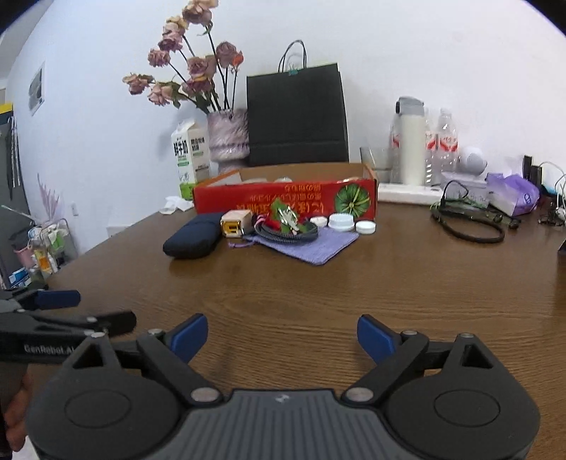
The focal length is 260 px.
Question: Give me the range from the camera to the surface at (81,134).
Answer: Estimated at 97.2 centimeters.

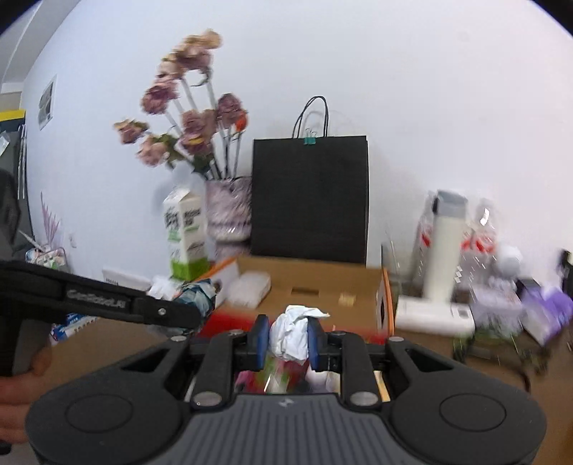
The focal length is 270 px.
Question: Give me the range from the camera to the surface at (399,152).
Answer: Estimated at 52.1 centimeters.

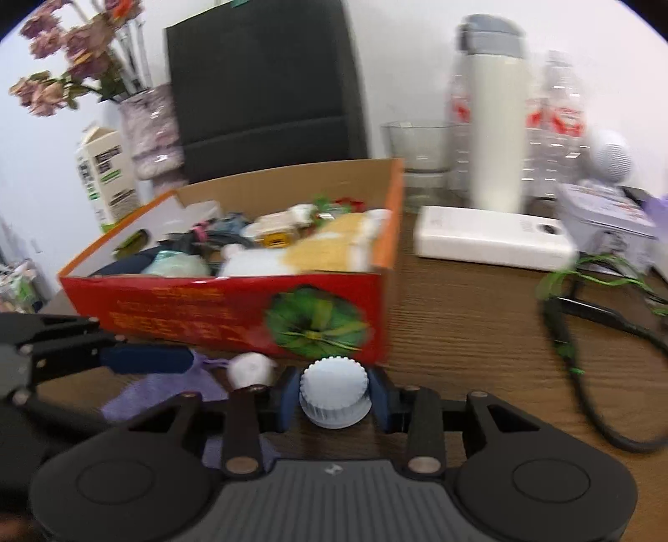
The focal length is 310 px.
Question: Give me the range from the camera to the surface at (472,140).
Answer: Estimated at 26.1 centimeters.

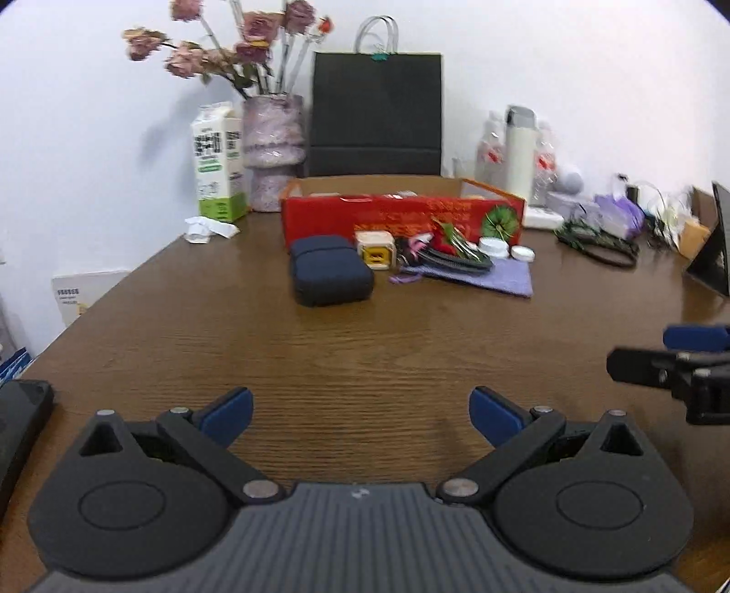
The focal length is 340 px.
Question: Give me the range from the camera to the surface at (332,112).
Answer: Estimated at 56.5 centimeters.

